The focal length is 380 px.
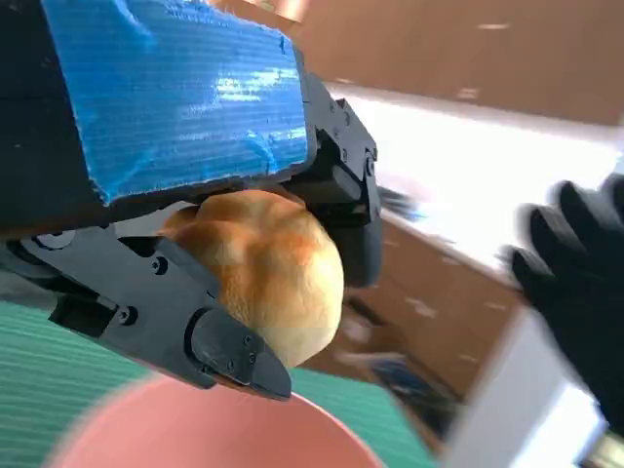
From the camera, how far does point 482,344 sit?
1543mm

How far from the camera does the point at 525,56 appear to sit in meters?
1.683

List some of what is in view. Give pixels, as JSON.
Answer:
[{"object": "roll", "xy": [262, 273]}]

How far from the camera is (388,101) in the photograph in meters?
2.457

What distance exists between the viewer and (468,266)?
5.454ft

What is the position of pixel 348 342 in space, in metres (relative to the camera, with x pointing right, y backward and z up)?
(0.175, -1.777, -0.494)

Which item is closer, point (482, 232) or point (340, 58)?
point (482, 232)

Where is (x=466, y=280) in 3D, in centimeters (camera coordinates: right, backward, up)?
(67.6, -165.5, -19.1)

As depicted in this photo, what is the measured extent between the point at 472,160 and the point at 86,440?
221.0cm

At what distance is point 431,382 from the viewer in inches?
64.20

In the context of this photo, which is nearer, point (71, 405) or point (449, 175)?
point (71, 405)

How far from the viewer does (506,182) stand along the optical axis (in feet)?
6.332

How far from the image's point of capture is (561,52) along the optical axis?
1.568 m

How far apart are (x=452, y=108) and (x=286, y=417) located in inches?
80.93

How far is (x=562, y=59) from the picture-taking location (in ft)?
5.115

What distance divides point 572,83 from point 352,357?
144.7cm

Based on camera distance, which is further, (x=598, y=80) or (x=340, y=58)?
(x=340, y=58)

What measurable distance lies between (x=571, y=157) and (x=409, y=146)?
36.36 inches
